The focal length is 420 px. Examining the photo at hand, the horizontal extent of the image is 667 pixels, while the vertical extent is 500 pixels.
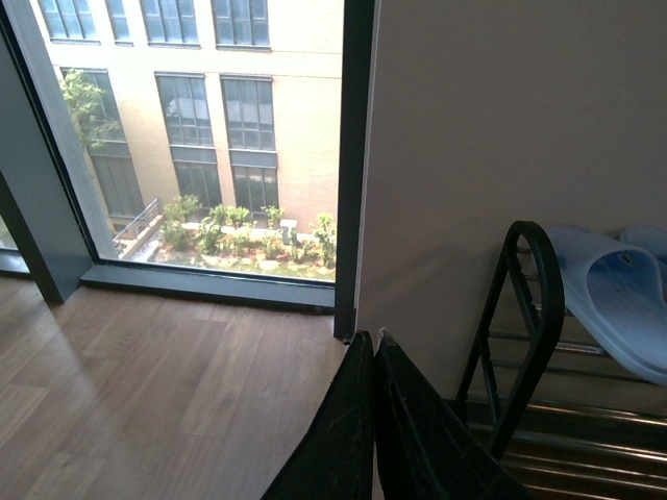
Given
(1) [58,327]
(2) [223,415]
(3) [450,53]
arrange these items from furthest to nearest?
(1) [58,327], (2) [223,415], (3) [450,53]

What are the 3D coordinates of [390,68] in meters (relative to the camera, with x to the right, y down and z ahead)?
(0.061, -0.201, 0.445)

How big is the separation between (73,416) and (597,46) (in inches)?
41.09

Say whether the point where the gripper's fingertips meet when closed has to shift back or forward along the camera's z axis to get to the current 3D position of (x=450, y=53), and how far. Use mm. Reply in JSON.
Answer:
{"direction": "forward", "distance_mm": 326}

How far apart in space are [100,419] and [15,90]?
2.380 ft

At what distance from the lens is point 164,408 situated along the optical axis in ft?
2.782

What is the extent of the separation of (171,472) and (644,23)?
3.007ft

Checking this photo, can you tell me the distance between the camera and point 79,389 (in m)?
0.889

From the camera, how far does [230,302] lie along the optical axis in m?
1.121

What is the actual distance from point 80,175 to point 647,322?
3.903ft

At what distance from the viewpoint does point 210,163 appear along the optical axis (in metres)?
0.978

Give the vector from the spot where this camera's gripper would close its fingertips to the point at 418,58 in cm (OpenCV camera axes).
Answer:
(8.1, -22.8, 33.3)

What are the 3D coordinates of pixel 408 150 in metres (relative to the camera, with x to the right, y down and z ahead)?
(0.089, -0.126, 0.496)

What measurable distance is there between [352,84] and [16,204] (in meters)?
0.838

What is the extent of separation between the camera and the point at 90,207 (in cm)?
111.7

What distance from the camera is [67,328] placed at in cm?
104.0

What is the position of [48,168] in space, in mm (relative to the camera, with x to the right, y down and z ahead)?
(-699, -215, 1011)

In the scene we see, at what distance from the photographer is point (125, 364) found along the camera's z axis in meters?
0.946

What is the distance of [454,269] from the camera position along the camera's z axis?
583 millimetres

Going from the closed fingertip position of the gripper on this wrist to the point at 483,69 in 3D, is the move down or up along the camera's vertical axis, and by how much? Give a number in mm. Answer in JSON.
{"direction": "up", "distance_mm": 216}

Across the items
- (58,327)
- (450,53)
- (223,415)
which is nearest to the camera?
(450,53)

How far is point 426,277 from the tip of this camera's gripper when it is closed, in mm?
515

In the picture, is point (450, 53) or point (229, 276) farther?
point (229, 276)

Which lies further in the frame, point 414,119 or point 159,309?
point 159,309

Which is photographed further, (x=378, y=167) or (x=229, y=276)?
(x=229, y=276)

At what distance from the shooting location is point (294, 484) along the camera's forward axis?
0.056 m

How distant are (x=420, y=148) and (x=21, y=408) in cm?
93.8
